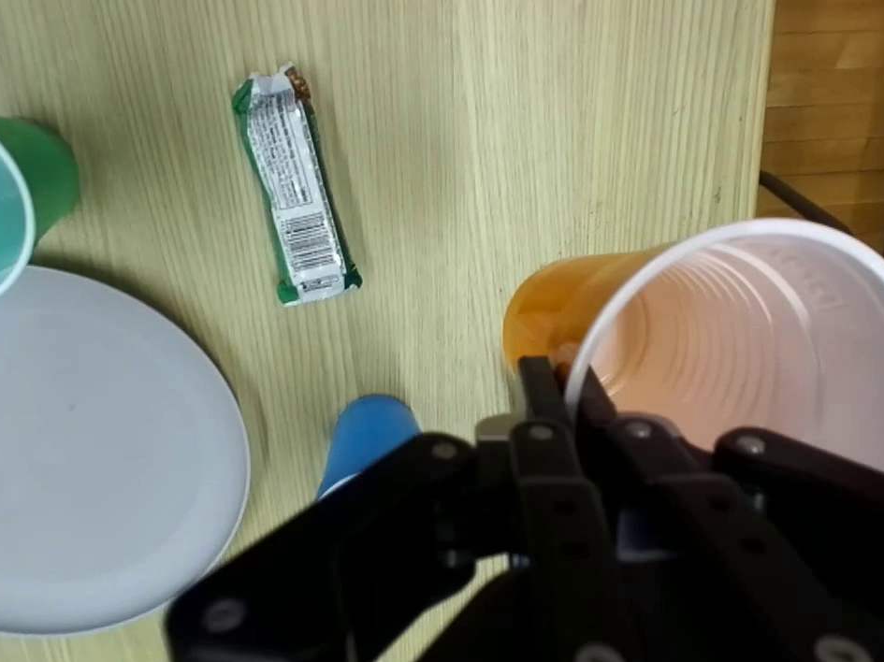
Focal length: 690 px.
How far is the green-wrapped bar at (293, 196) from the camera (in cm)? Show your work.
Real span ≈ 13.3 cm
Edges: (259, 73), (322, 299)
Span in the image = √((322 - 259)² + (299 - 73)²) = 235 px
Distance from the camera = focal length · real span / span in the image = 690 · 13.3 / 235 = 39.1 cm
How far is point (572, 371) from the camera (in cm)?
15.2
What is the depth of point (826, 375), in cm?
17.5
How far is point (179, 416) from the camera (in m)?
0.450
